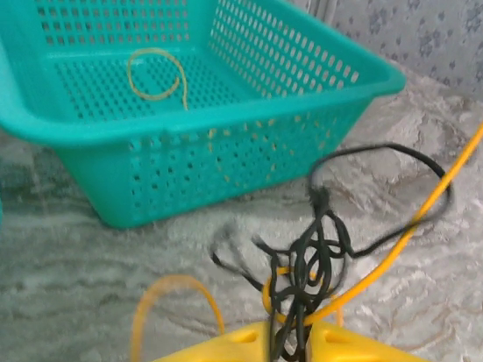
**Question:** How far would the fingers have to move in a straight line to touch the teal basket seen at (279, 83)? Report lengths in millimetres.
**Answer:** approximately 321 millimeters

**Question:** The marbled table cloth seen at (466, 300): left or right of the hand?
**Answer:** right

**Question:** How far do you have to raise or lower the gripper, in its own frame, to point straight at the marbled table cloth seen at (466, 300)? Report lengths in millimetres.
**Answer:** down by 99 millimeters

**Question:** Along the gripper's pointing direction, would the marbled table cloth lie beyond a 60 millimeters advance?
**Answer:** yes

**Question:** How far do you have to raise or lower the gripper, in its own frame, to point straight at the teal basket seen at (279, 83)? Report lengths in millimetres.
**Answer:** up by 36 millimeters

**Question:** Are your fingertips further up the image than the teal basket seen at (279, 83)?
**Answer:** no

